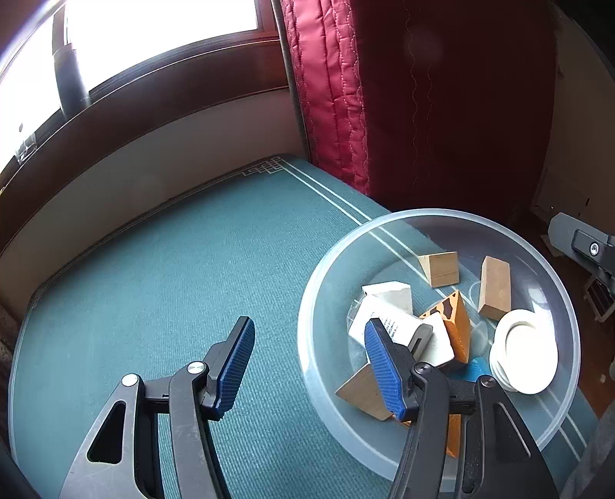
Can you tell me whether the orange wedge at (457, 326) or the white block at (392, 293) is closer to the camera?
The orange wedge
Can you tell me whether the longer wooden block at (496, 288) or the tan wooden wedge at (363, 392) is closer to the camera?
The tan wooden wedge
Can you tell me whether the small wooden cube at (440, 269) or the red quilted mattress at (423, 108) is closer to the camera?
The small wooden cube
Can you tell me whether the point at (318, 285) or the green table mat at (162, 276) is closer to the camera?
The point at (318, 285)
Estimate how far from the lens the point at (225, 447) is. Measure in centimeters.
11.2 cm
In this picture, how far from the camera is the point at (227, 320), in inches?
7.4 in
